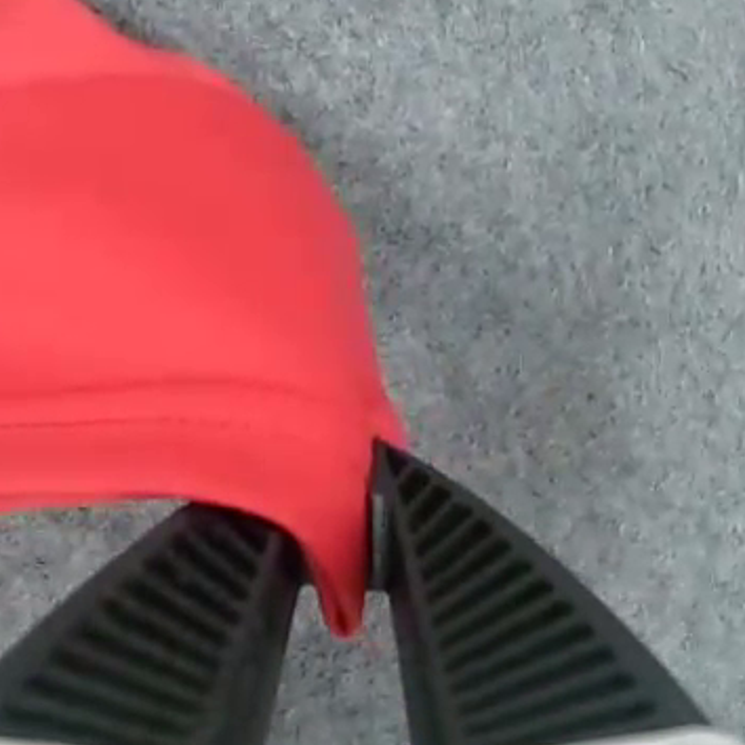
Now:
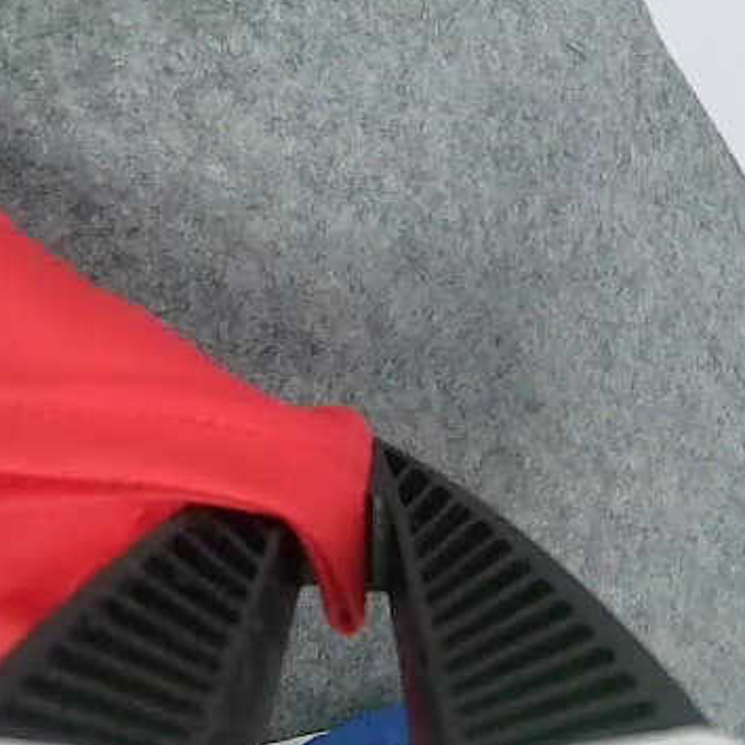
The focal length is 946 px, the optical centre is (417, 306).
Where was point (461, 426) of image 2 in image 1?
[551, 492]
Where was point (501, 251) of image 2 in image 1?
[594, 298]
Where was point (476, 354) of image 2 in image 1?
[566, 413]
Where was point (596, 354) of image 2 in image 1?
[699, 407]
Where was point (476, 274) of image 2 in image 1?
[566, 325]
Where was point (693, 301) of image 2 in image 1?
out of view
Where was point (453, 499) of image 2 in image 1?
on the gripper
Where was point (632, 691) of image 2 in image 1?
on the gripper
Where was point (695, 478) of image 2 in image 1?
out of view
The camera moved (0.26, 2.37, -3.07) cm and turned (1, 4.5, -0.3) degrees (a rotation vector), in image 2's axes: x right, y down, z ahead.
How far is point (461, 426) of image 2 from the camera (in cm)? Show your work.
Match in image 1: (551, 492)
Lens distortion: small
Corrected for the turn = (551, 492) rotated by (-1, -4.5, 0.3) degrees = (475, 508)
Shift in y = 508 - 426 = 82 px
Pixels from centre = 508 - 306 = 202 px
Depth = (focal length · move down - pixels from centre · move ahead) / shift = (946 · 2.37 - 202 · (-3.07)) / 82 = (2242.02 - (-620.14)) / 82 = 2862.16 / 82 = 34.9 cm
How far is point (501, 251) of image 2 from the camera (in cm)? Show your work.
Match in image 1: (594, 298)
Lens distortion: small
Corrected for the turn = (594, 298) rotated by (-1, -4.5, 0.3) degrees = (518, 315)
Shift in y = 315 - 251 = 64 px
Pixels from centre = 315 - 306 = 9 px
Depth = (focal length · move down - pixels from centre · move ahead) / shift = (946 · 2.37 - 9 · (-3.07)) / 64 = (2242.02 - (-27.63)) / 64 = 2269.65 / 64 = 35.5 cm
